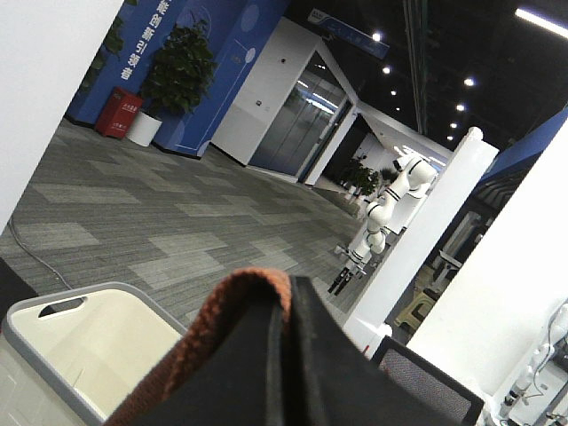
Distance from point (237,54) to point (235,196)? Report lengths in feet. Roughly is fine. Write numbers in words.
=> seven feet
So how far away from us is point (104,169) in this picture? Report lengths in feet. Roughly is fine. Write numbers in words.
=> thirteen feet
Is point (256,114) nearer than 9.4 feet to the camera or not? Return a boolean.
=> false
